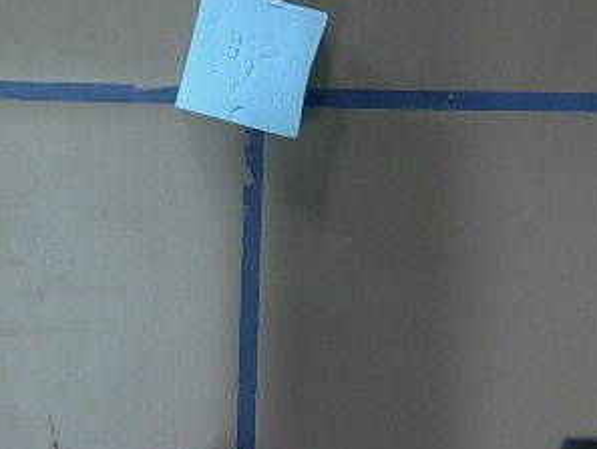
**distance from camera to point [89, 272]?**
About 19.4 in.

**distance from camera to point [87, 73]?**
About 18.7 in.

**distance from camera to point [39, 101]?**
About 18.7 in.

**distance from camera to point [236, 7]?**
About 16.5 in.

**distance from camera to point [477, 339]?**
About 20.3 in.

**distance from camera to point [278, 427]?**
About 20.3 in.

